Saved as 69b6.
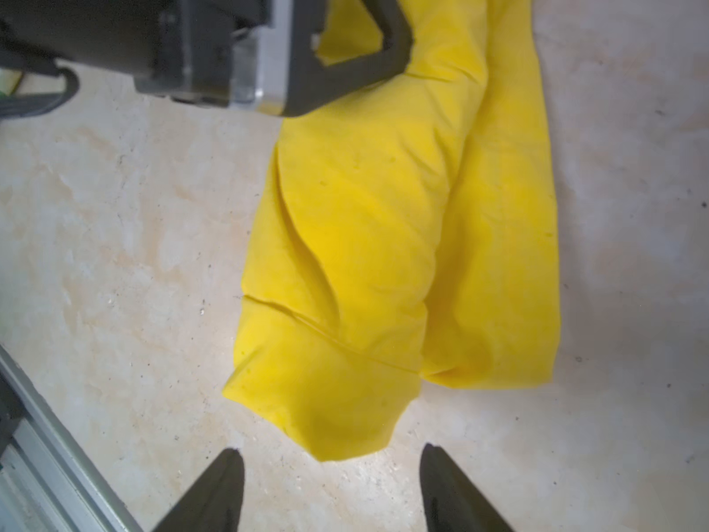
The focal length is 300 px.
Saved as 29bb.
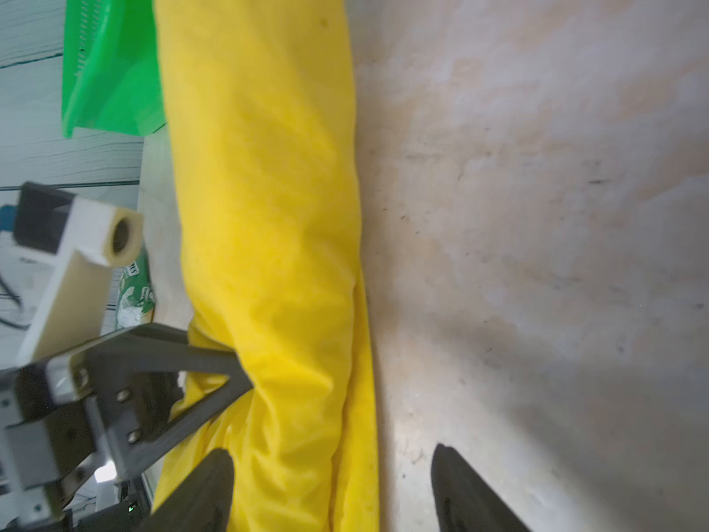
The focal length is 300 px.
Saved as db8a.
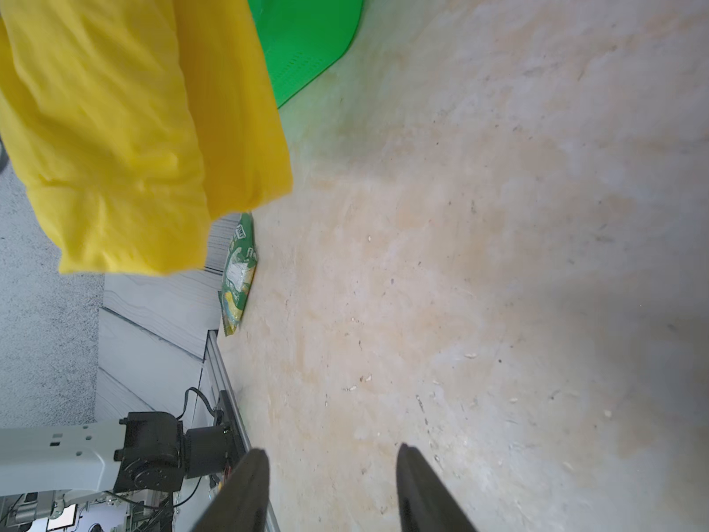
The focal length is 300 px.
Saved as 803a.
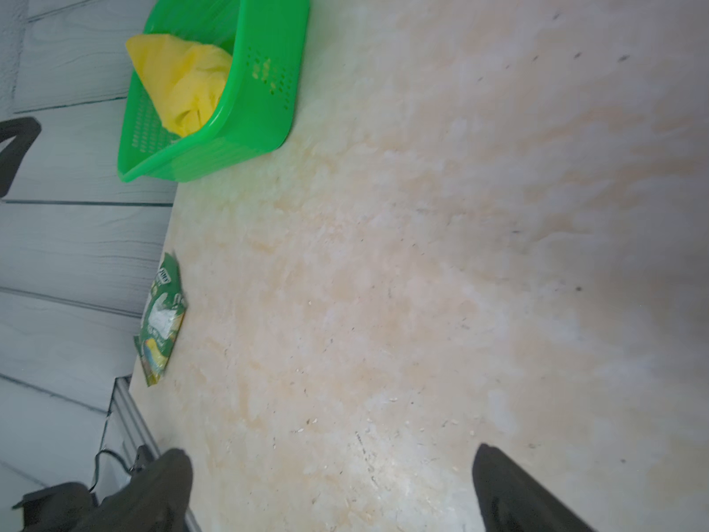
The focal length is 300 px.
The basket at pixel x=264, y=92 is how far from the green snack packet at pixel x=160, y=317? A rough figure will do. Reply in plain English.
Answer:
Just about 36cm.
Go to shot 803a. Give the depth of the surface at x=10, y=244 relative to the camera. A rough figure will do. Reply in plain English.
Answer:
I'd estimate 47cm.
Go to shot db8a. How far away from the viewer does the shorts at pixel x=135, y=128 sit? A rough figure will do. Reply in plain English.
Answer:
12cm.
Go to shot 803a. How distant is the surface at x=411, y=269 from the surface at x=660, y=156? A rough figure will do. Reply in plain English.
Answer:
Estimated: 14cm.
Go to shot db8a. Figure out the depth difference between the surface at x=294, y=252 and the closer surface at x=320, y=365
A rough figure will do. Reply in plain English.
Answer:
The surface at x=294, y=252 is 8cm farther back.
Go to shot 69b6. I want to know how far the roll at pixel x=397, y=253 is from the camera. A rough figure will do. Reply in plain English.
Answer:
Roughly 12cm from the viewpoint.
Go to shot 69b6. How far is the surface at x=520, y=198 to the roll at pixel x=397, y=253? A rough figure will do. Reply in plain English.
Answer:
Looks like 7cm.
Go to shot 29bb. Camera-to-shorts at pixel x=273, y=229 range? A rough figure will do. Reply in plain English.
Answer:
About 11cm from the camera.
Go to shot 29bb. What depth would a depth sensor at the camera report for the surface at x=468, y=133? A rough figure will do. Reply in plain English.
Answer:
13cm.
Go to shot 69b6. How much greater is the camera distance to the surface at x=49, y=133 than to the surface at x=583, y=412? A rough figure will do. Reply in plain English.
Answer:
Just about 10cm.
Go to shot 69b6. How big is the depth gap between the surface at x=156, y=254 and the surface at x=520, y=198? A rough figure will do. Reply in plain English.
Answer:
It's 7cm farther away.
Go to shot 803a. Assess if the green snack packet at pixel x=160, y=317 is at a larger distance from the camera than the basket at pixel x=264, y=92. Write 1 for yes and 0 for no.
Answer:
1
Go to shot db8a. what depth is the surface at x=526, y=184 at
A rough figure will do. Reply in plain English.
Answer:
The depth is 15cm.
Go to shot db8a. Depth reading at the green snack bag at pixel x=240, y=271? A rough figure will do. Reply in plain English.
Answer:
Approximately 46cm.
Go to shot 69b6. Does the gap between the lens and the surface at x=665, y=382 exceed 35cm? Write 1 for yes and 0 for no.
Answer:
0
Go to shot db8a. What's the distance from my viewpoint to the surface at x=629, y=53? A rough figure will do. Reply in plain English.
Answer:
The surface at x=629, y=53 sits about 13cm away.
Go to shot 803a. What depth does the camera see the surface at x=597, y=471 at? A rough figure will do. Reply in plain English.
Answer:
Roughly 16cm from the viewpoint.
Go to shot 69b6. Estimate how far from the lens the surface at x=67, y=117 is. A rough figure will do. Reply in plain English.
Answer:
The camera is 25cm from the surface at x=67, y=117.
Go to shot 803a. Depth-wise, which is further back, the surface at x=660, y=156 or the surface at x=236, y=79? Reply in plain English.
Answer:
The surface at x=236, y=79 is more distant.
